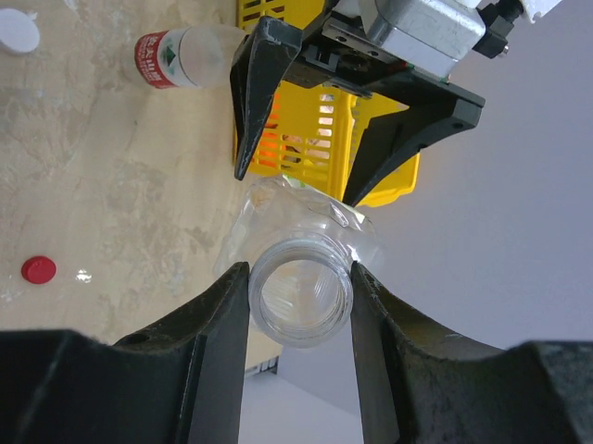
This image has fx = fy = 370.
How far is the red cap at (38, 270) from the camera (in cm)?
42.5
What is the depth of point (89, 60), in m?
0.42
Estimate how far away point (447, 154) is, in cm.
72.9
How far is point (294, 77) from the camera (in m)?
0.25
